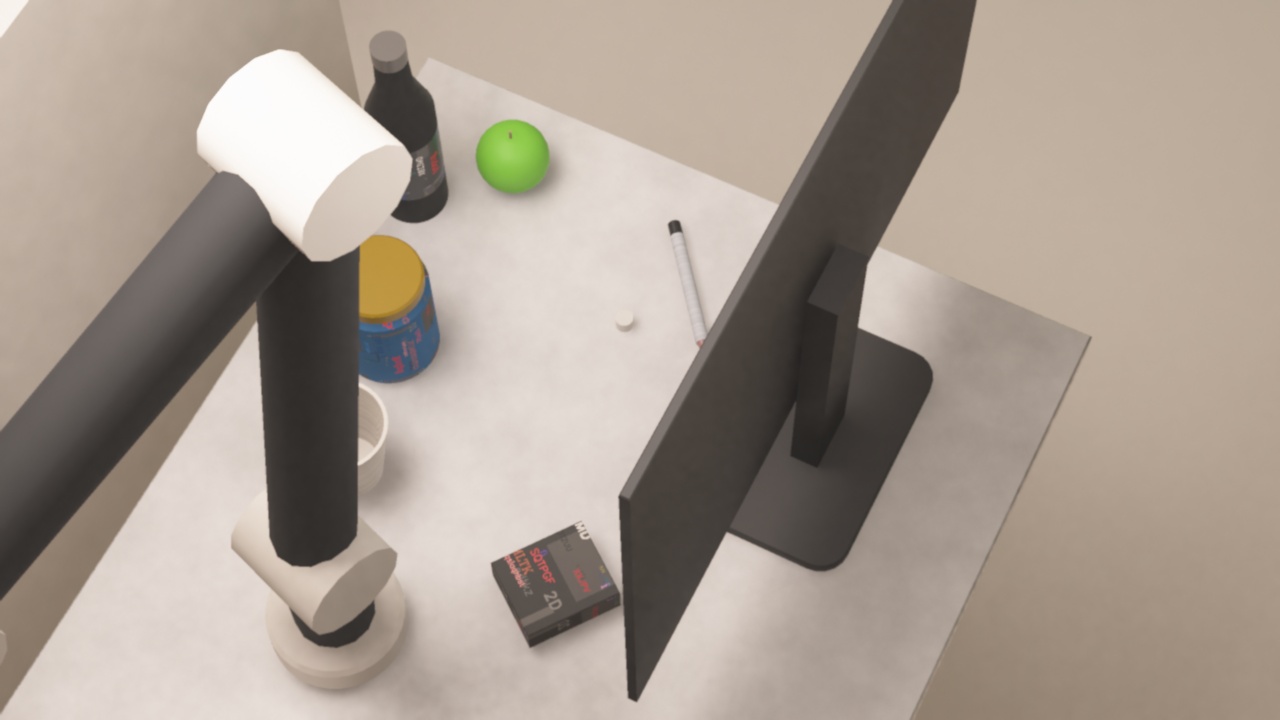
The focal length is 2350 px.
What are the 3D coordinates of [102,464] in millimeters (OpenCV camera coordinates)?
(-321, 62, 1407)

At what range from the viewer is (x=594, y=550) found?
6.271 feet

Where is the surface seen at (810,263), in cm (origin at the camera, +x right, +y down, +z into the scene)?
(12.2, -6.9, 168.3)

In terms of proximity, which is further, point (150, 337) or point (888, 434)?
point (888, 434)

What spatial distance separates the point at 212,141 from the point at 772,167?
65.70 inches

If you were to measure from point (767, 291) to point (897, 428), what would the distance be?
44.0 centimetres

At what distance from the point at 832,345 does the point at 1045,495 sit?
106.4 cm

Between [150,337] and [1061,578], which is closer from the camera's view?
[150,337]

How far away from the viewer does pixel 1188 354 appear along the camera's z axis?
2.846 m

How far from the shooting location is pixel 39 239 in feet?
6.025

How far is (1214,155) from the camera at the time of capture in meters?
2.974

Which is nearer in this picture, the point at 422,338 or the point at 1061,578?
the point at 422,338

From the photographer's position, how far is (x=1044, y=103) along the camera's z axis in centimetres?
301.2

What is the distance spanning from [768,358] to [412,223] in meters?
0.513

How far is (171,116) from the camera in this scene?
1.961m

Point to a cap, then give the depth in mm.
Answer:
(624, 320), 2026 mm

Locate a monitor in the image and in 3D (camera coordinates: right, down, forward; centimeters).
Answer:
[796,354], at (11.9, -0.4, 179.1)

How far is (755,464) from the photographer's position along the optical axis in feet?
5.993

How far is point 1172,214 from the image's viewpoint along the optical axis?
9.631ft
